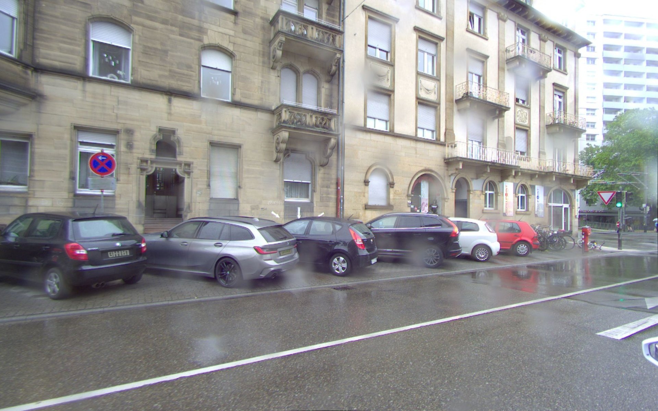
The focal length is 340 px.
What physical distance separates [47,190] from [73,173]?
2.75 ft

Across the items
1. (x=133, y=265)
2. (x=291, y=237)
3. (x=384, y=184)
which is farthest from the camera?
(x=384, y=184)

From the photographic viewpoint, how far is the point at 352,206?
16.4 meters

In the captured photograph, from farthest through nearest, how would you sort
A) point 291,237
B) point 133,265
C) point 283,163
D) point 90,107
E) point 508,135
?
point 508,135 → point 283,163 → point 90,107 → point 291,237 → point 133,265

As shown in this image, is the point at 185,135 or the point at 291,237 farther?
the point at 185,135

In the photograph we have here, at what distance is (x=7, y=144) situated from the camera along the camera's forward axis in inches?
417

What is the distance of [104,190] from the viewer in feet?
37.8

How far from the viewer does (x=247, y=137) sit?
13834 millimetres

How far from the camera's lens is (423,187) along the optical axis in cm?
1948

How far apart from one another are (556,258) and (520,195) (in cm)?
939

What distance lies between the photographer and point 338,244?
8962 millimetres

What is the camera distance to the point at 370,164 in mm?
17002

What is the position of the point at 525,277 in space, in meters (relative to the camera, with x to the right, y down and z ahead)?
(7.93, 2.72, 13.79)

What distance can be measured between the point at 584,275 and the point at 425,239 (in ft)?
34.7

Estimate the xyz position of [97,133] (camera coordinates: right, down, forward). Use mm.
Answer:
(-7913, -2424, 11394)

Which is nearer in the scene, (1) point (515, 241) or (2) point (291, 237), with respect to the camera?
(2) point (291, 237)

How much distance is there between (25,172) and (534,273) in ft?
60.7

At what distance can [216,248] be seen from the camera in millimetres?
7450

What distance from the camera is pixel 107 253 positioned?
6.52m

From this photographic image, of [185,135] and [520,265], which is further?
[520,265]

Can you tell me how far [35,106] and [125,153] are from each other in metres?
2.66

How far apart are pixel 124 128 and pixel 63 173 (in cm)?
228

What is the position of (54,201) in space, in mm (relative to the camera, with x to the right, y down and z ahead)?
(-8751, -184, 10656)
